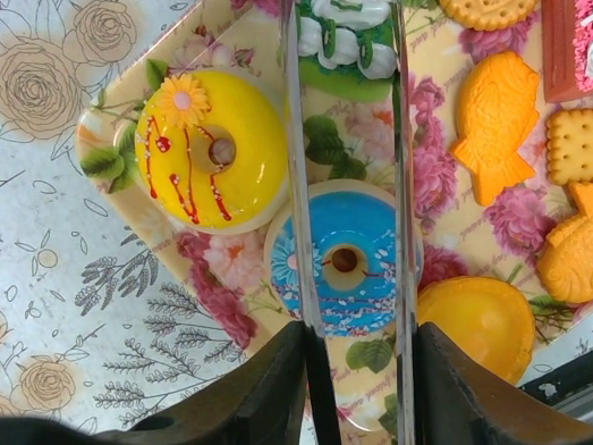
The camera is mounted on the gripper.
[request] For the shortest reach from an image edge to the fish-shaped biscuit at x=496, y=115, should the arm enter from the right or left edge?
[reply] right
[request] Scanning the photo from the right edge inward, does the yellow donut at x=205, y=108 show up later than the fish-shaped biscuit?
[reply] yes
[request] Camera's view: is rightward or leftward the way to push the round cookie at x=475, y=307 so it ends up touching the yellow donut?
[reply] leftward
